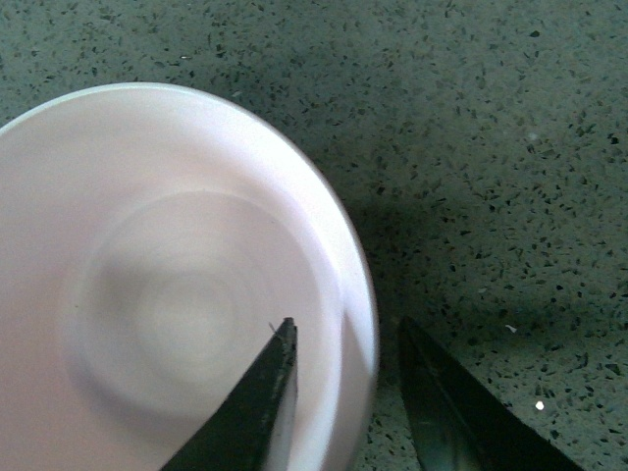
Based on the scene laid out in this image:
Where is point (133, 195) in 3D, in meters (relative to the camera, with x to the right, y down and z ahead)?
(-0.057, -0.014, 0.124)

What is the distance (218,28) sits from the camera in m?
0.14

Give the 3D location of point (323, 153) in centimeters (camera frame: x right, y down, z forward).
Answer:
(0.3, -2.9, 12.9)

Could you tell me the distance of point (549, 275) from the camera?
0.12 m

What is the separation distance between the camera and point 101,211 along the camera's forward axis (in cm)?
12.3

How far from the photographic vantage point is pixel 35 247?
0.386ft

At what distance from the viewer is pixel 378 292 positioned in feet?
0.40

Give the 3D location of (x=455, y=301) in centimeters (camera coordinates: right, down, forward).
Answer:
(4.3, 1.9, 11.8)

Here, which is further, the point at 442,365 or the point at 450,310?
the point at 450,310

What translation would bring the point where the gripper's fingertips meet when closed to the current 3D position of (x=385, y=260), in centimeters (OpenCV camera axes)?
(1.4, -1.6, 2.1)

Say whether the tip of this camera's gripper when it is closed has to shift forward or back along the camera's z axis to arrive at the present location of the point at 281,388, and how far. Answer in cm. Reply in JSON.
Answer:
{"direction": "back", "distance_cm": 2.7}

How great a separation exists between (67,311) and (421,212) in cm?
11.8

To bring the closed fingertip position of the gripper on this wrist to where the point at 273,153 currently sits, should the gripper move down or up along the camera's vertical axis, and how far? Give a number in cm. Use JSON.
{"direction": "up", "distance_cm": 4.2}

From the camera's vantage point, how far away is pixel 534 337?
11.4 cm

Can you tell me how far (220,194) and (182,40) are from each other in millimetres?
65

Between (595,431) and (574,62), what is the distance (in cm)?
11.1

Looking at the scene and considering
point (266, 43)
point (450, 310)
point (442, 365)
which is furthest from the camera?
point (266, 43)

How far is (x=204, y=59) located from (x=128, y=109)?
2.33 inches

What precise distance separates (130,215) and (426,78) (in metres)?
0.11

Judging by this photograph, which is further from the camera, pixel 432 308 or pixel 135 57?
pixel 135 57

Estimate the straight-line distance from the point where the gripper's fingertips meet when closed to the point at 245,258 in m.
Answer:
0.04

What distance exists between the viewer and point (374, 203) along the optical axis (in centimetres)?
12.5

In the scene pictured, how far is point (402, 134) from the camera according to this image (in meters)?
0.13

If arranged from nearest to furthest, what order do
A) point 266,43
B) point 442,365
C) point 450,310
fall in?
point 442,365 < point 450,310 < point 266,43

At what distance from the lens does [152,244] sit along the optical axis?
126 millimetres

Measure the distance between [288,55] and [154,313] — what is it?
98mm
